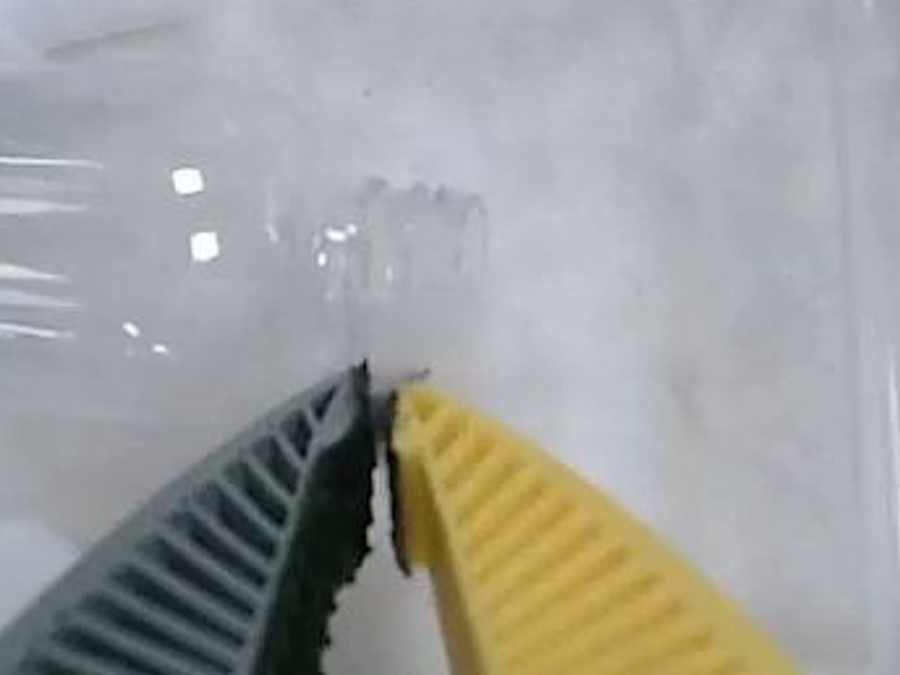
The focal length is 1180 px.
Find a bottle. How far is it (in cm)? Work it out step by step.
Location: (53, 244)
Opposite edges: (52, 69), (52, 409)
Span in pixels = 409 - 69 = 340 px
Actual span ≈ 5.0 cm
Depth = focal length * actual span / span in pixels = 1180 * 5.0 / 340 = 17.4 cm
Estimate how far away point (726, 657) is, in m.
0.093
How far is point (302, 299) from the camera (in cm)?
15.8
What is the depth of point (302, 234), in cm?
16.2
